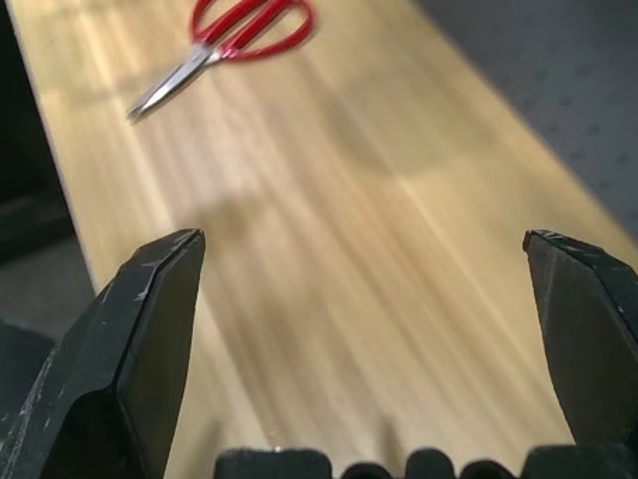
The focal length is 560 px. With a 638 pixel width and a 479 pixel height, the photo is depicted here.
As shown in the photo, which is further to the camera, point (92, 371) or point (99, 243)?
point (99, 243)

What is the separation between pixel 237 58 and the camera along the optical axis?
400mm

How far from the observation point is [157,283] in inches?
3.86

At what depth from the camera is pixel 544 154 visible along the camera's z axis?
0.352 m

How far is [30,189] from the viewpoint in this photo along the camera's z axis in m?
1.044

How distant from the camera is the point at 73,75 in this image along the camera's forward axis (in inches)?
15.33

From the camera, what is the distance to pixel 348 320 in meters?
0.295

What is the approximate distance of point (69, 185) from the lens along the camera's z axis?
0.339m

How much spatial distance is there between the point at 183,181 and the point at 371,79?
0.151 metres

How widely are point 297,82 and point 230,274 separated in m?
0.157

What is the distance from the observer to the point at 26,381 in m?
0.401

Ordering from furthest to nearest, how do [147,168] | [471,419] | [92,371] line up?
[147,168]
[471,419]
[92,371]

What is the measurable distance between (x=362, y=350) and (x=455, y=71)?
0.220 m

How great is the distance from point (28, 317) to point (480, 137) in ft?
2.753

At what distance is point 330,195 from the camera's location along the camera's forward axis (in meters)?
0.339

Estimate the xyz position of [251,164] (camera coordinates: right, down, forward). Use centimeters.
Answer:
(-4.2, -4.8, 35.0)

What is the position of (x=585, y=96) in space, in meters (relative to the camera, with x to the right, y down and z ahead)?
(0.149, -0.080, 0.306)

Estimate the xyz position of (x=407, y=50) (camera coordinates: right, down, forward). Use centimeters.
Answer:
(6.6, -14.0, 40.5)

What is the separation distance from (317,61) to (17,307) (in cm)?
77.8

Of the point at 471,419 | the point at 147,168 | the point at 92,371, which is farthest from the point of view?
the point at 147,168

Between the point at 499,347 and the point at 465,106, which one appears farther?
the point at 465,106

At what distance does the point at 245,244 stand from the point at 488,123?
0.592 ft

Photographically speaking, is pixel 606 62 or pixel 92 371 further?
pixel 606 62
